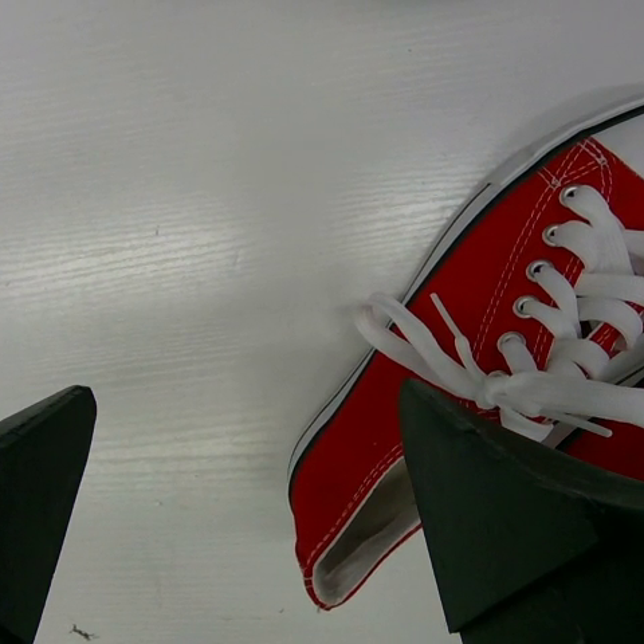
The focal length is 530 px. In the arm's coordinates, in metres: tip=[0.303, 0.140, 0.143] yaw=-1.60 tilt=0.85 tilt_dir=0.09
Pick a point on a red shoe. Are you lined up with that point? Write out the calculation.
Red shoe: pixel (560, 269)
Spot straight below the gripper: (284, 357)
Offset right in the image ≈ 0.111 m
Offset up in the image ≈ 0.038 m
Image right, in the arm's axes = (cos(yaw), sin(yaw)) = (cos(-1.60), sin(-1.60)) = (-0.029, -1.000)
Image up, in the arm's axes = (-sin(yaw), cos(yaw)) = (1.000, -0.029)
Move = offset right × image right + offset up × image up = 0.111 × (-0.029, -1.000) + 0.038 × (1.000, -0.029) = (0.035, -0.112) m
Goal = tip + move = (0.303, 0.140) + (0.035, -0.112) = (0.338, 0.028) m
Length of the move = √(0.035² + (-0.112)²) = 0.117 m
Lined up (within 0.02 m)? 0.117 ≥ 0.02, so no
